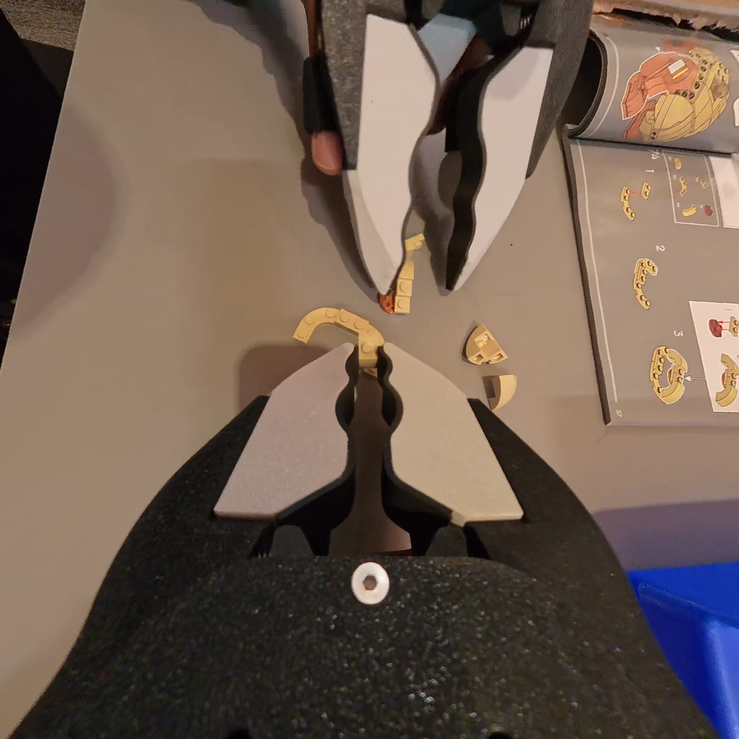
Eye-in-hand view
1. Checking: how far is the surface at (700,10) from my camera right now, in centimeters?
It's roughly 21.9 centimeters from the lens.
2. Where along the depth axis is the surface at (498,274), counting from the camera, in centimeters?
18.2 centimeters, roughly.
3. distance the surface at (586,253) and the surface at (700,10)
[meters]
Somewhere around 0.211 meters.
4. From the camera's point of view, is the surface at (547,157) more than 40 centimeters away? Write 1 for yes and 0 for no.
0
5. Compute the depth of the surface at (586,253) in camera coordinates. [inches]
Close to 7.4 inches.
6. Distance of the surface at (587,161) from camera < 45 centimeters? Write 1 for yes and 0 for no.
1
